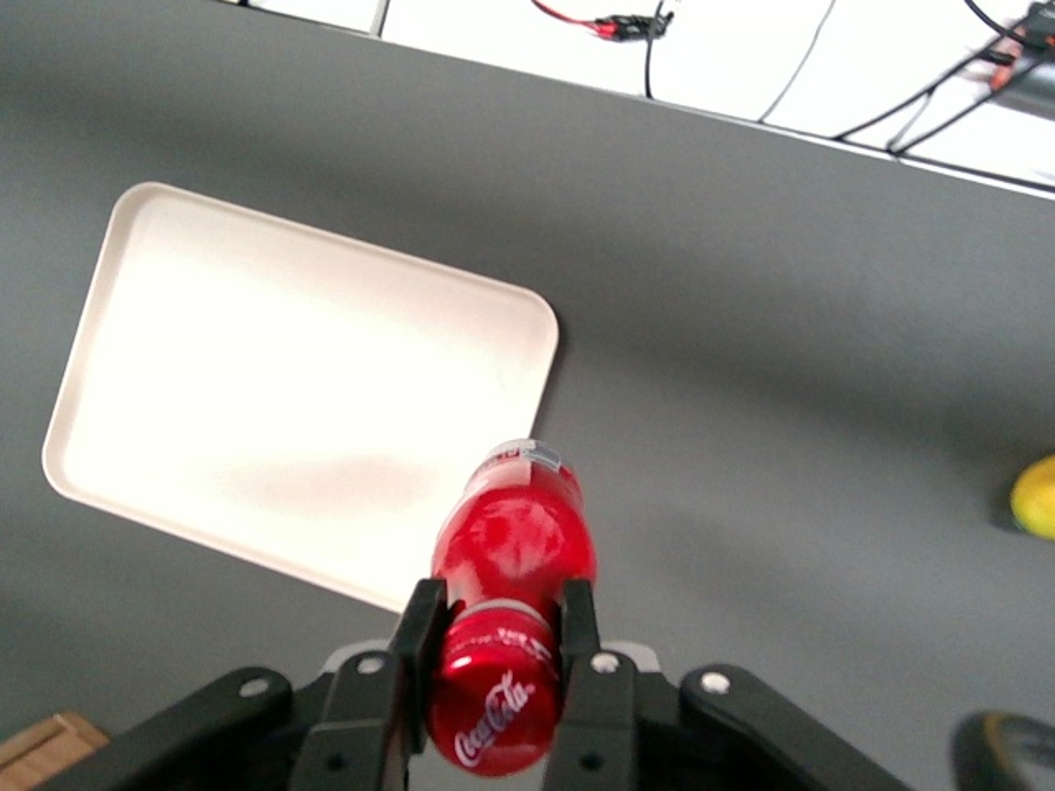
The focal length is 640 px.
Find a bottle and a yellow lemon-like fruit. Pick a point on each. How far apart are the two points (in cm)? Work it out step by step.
Bottle: pixel (515, 539), depth: about 16.2 cm
Yellow lemon-like fruit: pixel (1024, 510), depth: about 44.5 cm
Difference across the image: about 35.4 cm
Depth difference = 44.5 - 16.2 = 28.3 cm
Straight-line distance = sqrt(difference across the image^2 + depth difference^2) = sqrt(35.4^2 + 28.3^2) = 45.3 cm
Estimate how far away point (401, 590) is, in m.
0.499
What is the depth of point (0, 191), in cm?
53.0
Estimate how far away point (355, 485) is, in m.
0.504
